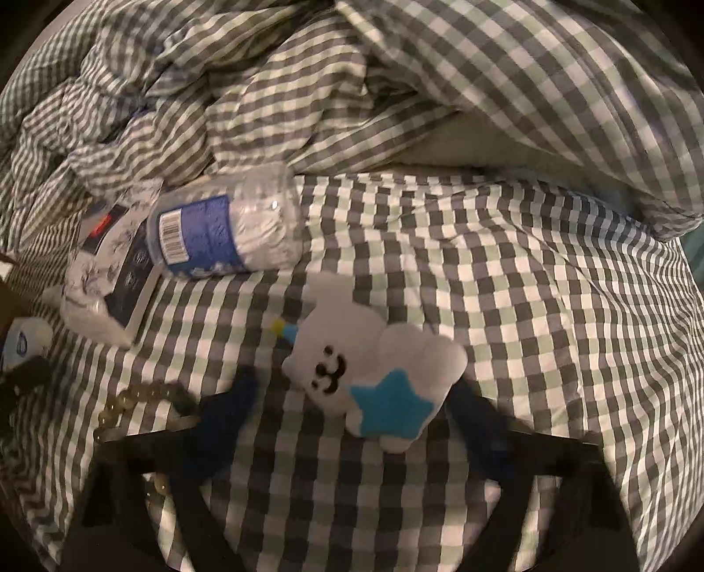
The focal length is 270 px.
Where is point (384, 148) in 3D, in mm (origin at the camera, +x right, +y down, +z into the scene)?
(26, -118, 196)

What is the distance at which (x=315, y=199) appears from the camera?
19.1 cm

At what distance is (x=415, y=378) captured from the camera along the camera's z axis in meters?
0.08

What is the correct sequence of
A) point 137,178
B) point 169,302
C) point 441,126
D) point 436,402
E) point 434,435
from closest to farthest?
point 436,402 < point 434,435 < point 169,302 < point 441,126 < point 137,178

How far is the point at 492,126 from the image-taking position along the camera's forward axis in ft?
0.38

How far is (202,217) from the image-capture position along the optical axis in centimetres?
12.2

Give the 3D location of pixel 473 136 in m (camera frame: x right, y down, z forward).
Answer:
(0.099, -0.130, 0.178)

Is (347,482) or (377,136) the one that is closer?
(347,482)

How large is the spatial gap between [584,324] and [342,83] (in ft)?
0.76

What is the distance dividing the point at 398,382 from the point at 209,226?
116 millimetres

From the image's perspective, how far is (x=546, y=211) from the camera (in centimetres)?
16.0

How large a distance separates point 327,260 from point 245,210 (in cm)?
5.9

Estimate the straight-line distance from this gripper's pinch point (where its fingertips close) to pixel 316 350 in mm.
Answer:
42

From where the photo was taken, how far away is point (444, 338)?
0.09 metres

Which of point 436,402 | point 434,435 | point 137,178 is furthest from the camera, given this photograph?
point 137,178

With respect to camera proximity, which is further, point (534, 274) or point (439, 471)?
point (534, 274)

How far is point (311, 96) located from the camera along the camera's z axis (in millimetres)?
162

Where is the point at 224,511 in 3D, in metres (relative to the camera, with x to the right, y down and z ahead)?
(-0.057, 0.096, 0.082)

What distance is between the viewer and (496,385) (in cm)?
11.5

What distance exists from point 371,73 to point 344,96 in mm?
27

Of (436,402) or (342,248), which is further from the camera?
(342,248)

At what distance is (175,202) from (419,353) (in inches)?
5.84

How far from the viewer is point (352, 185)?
198mm

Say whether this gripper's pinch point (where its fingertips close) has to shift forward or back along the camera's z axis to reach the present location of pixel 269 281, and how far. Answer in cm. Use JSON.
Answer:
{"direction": "forward", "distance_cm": 2.5}

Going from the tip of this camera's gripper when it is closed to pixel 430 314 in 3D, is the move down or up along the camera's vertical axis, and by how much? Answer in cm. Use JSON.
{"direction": "up", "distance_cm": 2.6}

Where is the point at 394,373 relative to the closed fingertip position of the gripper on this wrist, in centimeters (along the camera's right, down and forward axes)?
(1.2, -1.2, -4.7)

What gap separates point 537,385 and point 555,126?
0.431 feet
